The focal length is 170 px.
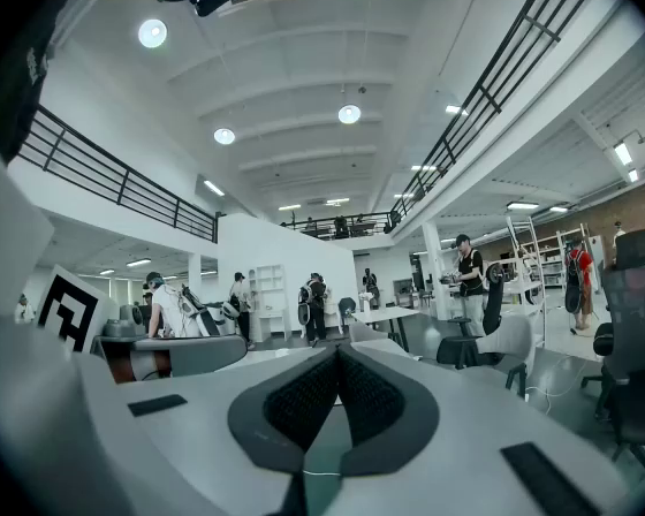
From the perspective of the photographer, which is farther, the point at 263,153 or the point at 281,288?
the point at 263,153

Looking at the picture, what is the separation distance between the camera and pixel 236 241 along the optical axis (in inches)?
193.17

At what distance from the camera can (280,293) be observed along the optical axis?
4565 mm

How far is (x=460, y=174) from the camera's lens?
2.232 metres

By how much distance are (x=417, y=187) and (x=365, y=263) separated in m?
3.477

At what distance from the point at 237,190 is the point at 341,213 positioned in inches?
201.64

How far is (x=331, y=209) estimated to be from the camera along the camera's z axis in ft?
29.786

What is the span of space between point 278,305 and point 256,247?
1.751m

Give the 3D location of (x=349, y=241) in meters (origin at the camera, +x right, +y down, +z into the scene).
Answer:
(0.986, -0.613, 6.287)

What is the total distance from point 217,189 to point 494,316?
334.80 inches

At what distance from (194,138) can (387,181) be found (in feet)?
22.974

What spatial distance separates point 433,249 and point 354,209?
6049 mm

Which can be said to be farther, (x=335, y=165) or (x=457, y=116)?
(x=335, y=165)

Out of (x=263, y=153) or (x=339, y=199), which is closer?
(x=263, y=153)

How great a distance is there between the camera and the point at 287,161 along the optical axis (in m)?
6.442

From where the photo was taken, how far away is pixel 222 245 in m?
4.928

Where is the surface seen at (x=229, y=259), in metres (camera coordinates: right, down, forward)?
(-2.709, 0.046, 4.830)

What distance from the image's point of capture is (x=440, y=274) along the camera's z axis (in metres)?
3.461

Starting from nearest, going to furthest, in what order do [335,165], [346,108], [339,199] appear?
[346,108], [335,165], [339,199]

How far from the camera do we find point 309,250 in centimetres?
476.0

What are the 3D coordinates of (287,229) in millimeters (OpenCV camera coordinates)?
(-998, -796, 4881)

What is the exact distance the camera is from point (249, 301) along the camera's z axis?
4294mm

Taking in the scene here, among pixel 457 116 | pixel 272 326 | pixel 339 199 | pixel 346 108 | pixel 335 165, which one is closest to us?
pixel 457 116
